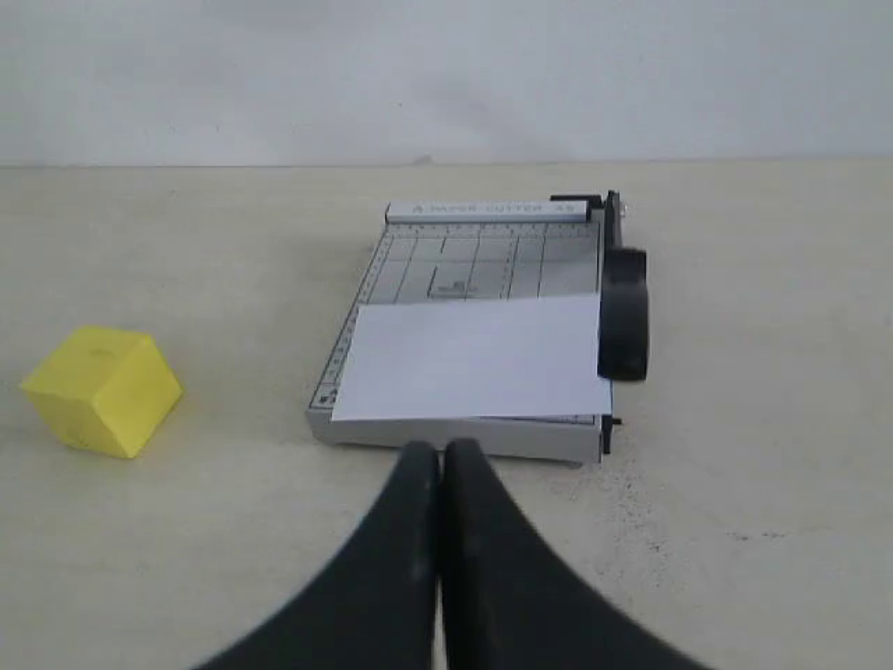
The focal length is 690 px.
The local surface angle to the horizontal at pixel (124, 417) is 90 degrees.
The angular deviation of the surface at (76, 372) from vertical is 89 degrees.
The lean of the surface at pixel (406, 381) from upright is 89 degrees.
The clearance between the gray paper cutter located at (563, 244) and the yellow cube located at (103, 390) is 11.5cm.
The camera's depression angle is 42 degrees.
